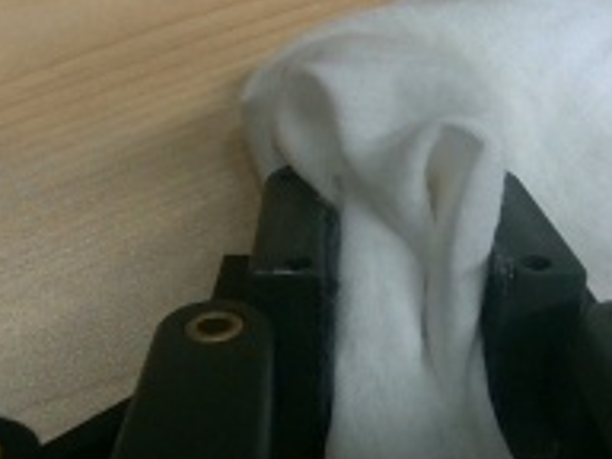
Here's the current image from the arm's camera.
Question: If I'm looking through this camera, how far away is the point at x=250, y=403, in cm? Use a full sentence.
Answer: In this image, the depth of the point at x=250, y=403 is roughly 6.3 centimetres.

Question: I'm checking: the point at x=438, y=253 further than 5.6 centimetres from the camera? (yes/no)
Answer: Yes.

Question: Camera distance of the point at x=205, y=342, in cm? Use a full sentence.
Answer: Along the camera's viewing axis, the point at x=205, y=342 is 7.1 centimetres out.

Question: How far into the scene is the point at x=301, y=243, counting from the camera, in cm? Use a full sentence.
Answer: The distance from the camera to the point at x=301, y=243 is 8.3 centimetres.

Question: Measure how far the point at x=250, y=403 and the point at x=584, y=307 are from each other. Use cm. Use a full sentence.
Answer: Taking depth into account, the point at x=250, y=403 and the point at x=584, y=307 are 3.9 centimetres apart.

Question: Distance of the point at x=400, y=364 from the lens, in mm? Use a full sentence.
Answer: The point at x=400, y=364 has a depth from the camera of 82 millimetres.

